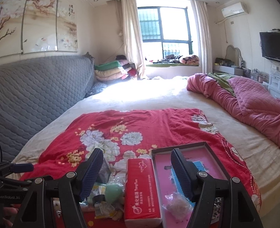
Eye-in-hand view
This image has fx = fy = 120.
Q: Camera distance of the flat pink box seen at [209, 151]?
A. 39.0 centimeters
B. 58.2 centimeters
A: A.
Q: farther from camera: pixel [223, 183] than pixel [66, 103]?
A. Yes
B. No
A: B.
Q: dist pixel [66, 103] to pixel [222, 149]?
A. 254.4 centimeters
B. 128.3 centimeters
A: B.
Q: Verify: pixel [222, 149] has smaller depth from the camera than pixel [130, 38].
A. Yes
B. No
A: A.
